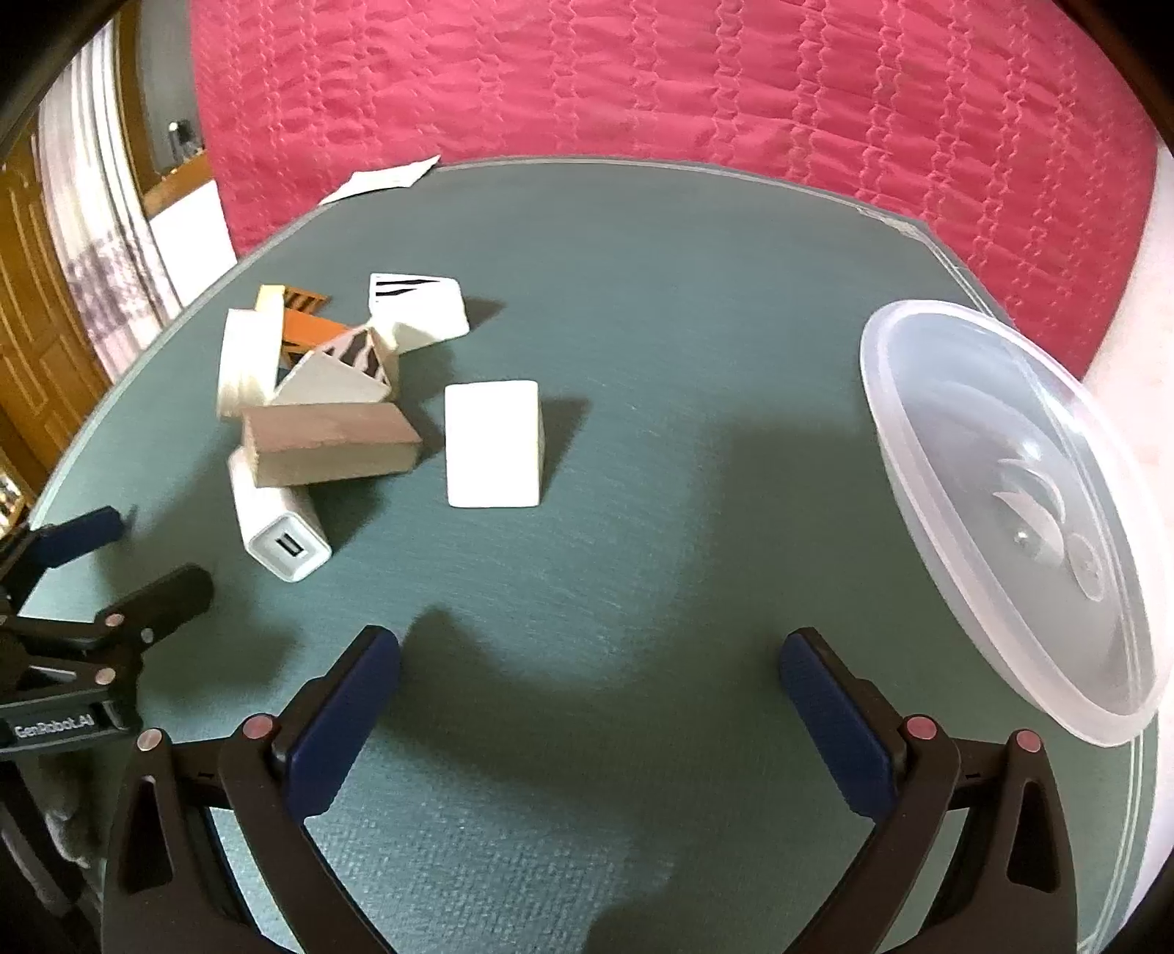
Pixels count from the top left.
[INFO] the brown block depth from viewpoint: 5 inches.
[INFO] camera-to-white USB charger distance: 4 inches.
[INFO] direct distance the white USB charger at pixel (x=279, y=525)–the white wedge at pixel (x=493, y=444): 3 inches.
